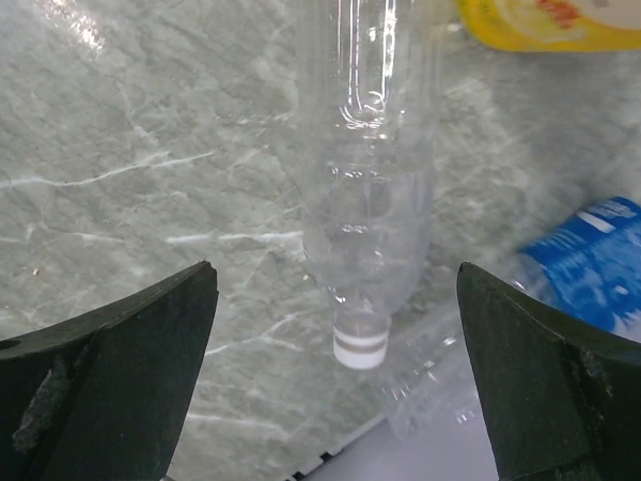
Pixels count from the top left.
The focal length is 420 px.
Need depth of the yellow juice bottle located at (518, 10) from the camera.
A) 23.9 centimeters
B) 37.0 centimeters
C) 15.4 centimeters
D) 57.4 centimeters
C

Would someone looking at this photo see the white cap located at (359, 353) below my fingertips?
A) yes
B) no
A

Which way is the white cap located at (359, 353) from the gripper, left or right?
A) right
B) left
A

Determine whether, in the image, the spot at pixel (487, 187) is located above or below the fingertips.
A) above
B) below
A

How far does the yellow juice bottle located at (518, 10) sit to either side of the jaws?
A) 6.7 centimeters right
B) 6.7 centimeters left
A

